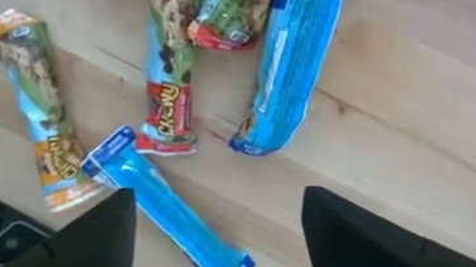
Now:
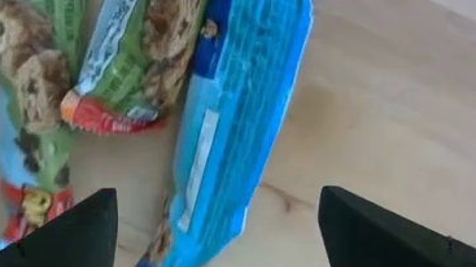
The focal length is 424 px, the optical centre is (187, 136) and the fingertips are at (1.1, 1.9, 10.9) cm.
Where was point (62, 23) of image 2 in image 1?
out of view
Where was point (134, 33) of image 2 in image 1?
out of view
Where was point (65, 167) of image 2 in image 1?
[188, 71]
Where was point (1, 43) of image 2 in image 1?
out of view
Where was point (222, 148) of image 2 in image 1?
[289, 56]
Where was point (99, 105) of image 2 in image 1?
[211, 29]
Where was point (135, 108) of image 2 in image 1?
[234, 32]
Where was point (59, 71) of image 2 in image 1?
[188, 8]
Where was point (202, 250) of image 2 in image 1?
[275, 129]
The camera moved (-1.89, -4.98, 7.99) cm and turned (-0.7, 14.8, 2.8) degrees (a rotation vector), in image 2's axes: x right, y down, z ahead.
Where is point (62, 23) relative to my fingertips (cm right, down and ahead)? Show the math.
Same point in image 1: out of view, so can't triangulate
Estimated depth ≈ 14.1 cm
Right of the camera = (x - centre x) × depth / focal length = (62 - 187) × 14.1 / 424 = -4.2 cm
Down from the camera = (y - centre y) × depth / focal length = (23 - 136) × 14.1 / 424 = -3.8 cm
From the fingertips = (right, down, depth) - fingertips = (-4.2, -3.8, 14.1) - (1.1, 1.9, 10.9) = (-5.3, -5.7, 3.2) cm
Is that point where the fingertips would close? no
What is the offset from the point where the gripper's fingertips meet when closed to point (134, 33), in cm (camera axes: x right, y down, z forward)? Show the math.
Same point in image 1: out of view, so can't triangulate
Estimated depth ≈ 13.5 cm
Right of the camera = (x - centre x) × depth / focal length = (134 - 187) × 13.5 / 424 = -1.7 cm
Down from the camera = (y - centre y) × depth / focal length = (33 - 136) × 13.5 / 424 = -3.3 cm
From the fingertips = (right, down, depth) - fingertips = (-1.7, -3.3, 13.5) - (1.1, 1.9, 10.9) = (-2.8, -5.2, 2.6) cm
Is that point where the fingertips would close? no
